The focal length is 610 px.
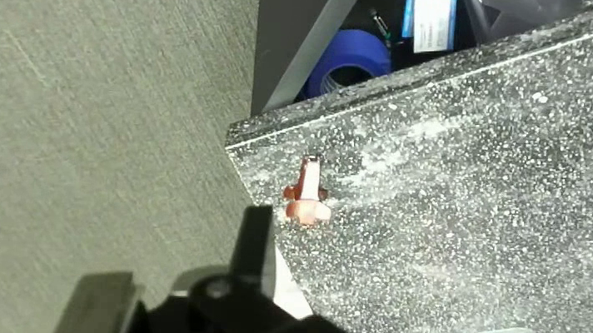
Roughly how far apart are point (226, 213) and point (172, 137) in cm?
26.7

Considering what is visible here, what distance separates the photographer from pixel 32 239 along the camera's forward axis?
170.4 centimetres

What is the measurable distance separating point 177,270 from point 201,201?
26.9 centimetres

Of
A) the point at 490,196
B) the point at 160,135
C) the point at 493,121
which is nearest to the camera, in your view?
the point at 493,121

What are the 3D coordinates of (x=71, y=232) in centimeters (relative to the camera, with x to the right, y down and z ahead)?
(-60.3, 17.8, 168.9)

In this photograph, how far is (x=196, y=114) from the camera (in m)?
1.471

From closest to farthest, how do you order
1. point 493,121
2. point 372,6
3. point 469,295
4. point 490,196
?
point 493,121 → point 490,196 → point 469,295 → point 372,6

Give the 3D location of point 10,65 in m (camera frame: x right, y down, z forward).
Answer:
(-0.630, -0.224, 1.397)

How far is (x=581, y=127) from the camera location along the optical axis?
0.486 metres

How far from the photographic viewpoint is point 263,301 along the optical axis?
111 mm

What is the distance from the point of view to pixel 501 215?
54.2cm

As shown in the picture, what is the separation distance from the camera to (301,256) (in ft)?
1.907

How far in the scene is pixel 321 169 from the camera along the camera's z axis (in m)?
0.519

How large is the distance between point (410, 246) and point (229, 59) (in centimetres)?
91.6

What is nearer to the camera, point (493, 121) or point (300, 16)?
point (493, 121)

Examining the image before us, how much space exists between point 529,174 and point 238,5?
3.043ft

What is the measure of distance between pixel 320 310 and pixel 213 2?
866mm

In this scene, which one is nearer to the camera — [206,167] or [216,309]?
[216,309]

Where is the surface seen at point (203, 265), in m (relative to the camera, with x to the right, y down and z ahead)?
(-0.262, 0.281, 1.764)

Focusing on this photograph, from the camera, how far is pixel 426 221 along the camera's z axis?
1.793ft

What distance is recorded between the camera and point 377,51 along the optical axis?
0.803 m

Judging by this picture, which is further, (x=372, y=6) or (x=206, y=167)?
(x=206, y=167)

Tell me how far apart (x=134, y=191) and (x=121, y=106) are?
25.2cm
